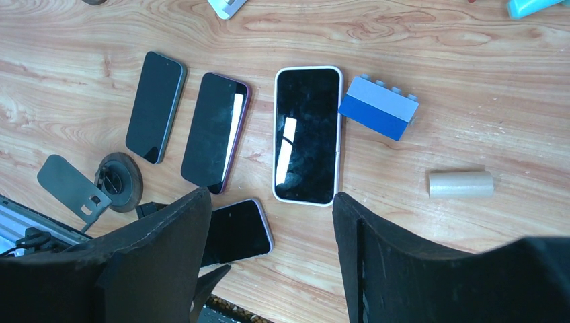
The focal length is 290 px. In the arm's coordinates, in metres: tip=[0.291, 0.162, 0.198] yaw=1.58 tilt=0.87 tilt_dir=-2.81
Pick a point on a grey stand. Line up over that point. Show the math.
Grey stand: at (74, 183)
Going straight down, the gripper lands at: (335, 167)
Gap right in the picture ≈ -0.334 m
Gap up in the picture ≈ -0.025 m
Picture right, in the arm's axes = (cos(yaw), sin(yaw)) = (cos(1.58), sin(1.58)) = (-0.009, 1.000)
Picture up, in the arm's axes = (-sin(yaw), cos(yaw)) = (-1.000, -0.009)
Move = gap right × picture right + gap up × picture up = -0.334 × (-0.009, 1.000) + (-0.025) × (-1.000, -0.009) = (0.028, -0.334) m
Target = tip + move = (0.291, 0.162) + (0.028, -0.334) = (0.319, -0.172) m
Length of the move = √(0.028² + (-0.334)²) = 0.335 m
Lined up before the move (within 0.02 m)? 0.335 ≥ 0.02, so no
